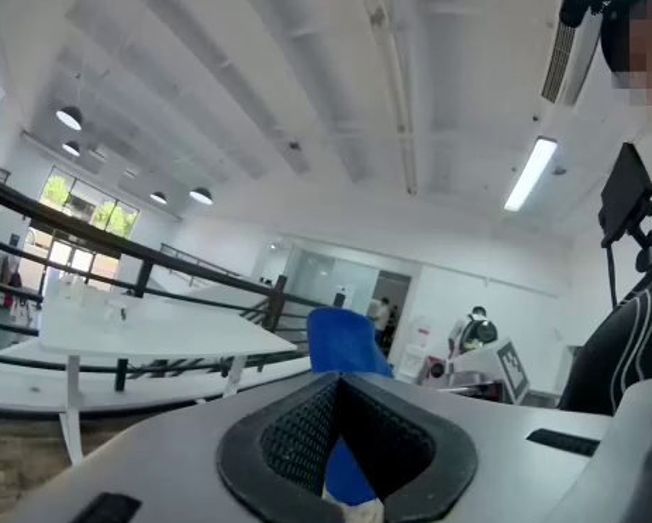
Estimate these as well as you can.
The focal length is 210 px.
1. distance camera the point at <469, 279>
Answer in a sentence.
The point at <469, 279> has a depth from the camera of 293.8 centimetres.
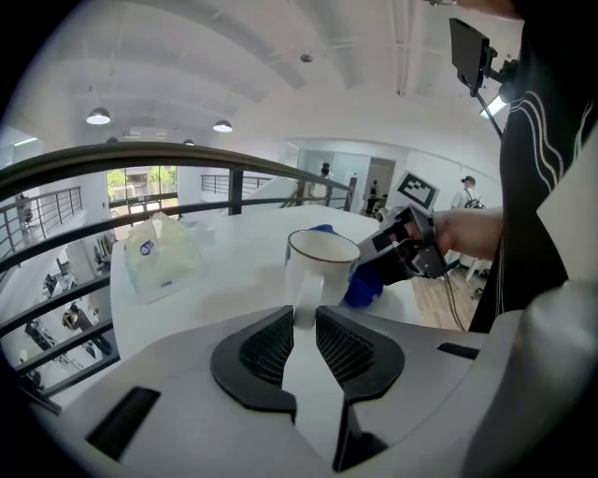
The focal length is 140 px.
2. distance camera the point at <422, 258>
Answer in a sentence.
The point at <422, 258> has a depth from the camera of 17.3 centimetres.
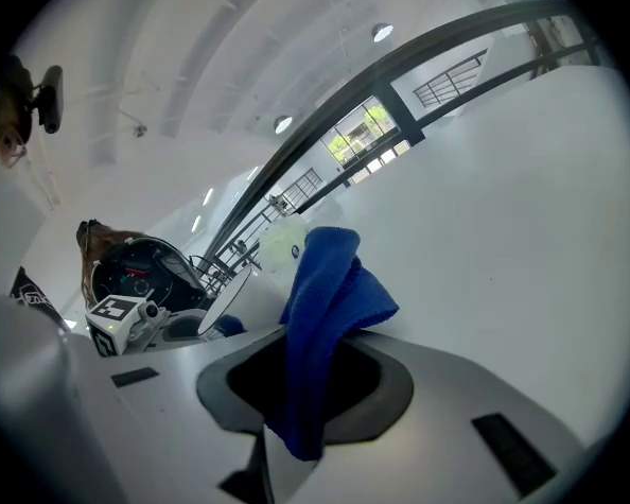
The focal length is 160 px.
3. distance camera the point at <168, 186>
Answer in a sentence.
The point at <168, 186> has a depth from the camera of 236.6 centimetres.
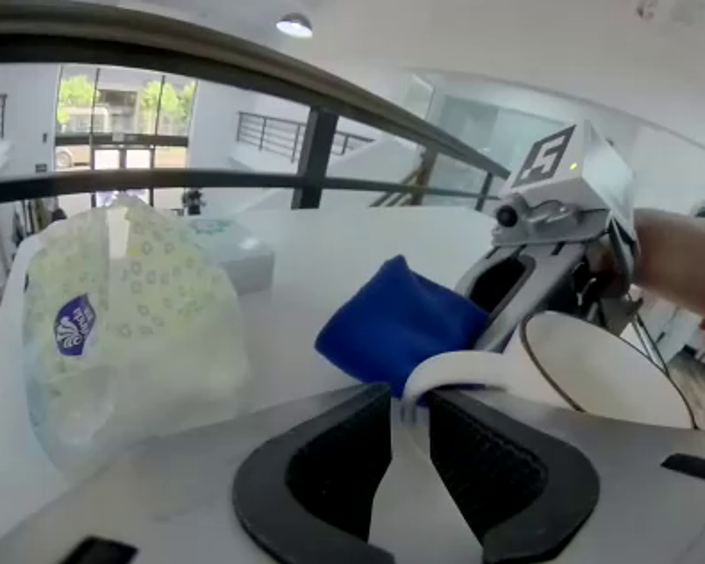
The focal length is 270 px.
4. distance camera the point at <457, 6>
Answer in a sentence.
The point at <457, 6> has a depth from the camera of 218.9 centimetres.
